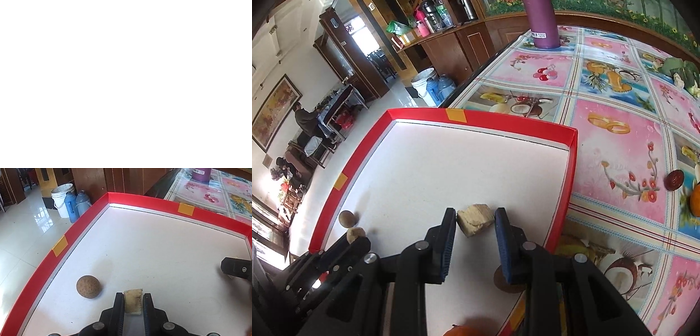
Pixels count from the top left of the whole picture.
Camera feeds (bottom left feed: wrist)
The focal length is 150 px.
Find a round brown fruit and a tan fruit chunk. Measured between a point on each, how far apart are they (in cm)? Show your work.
Round brown fruit: pixel (88, 286), depth ≈ 12.8 cm
Tan fruit chunk: pixel (133, 305), depth ≈ 12.2 cm
Gap in the image plane ≈ 4.3 cm
Depth gap = 12.8 - 12.2 = 0.6 cm
Straight-line distance = sqrt(gap in the image plane^2 + depth gap^2) = sqrt(4.3^2 + 0.6^2) = 4.3 cm
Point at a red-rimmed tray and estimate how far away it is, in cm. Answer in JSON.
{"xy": [185, 208], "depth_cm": 21.6}
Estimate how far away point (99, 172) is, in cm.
123.1
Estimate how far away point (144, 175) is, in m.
1.28
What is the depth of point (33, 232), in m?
1.58
